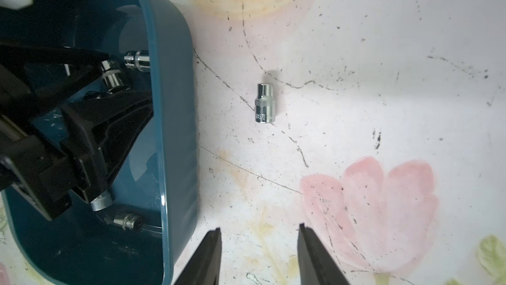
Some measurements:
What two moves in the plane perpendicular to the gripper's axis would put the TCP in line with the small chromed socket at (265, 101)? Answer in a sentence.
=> In the tool frame, pointing the fingers straight at the small chromed socket at (265, 101) calls for a shift of 5 mm right and 26 mm up.
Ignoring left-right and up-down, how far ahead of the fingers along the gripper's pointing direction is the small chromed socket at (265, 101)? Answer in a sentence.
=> The forward distance from the fingertips along the approach axis to the small chromed socket at (265, 101) is 93 mm.
